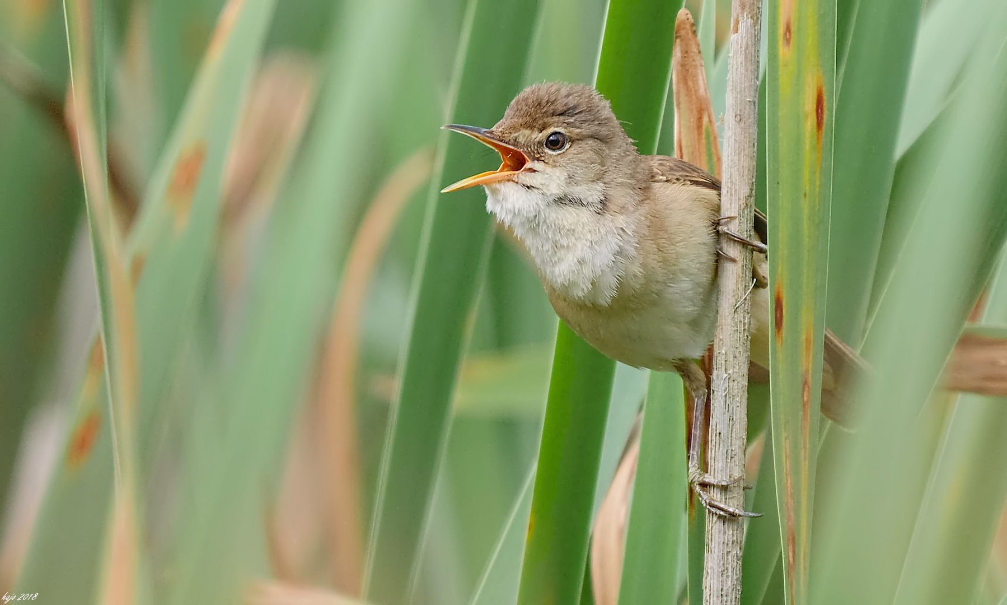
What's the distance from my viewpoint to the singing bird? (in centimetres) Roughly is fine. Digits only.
24

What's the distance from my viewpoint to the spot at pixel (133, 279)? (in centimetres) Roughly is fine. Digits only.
26

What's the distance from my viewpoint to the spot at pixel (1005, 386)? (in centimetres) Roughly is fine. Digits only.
23

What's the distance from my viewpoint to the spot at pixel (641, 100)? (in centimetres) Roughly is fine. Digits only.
23

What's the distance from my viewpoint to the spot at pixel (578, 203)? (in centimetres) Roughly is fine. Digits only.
24

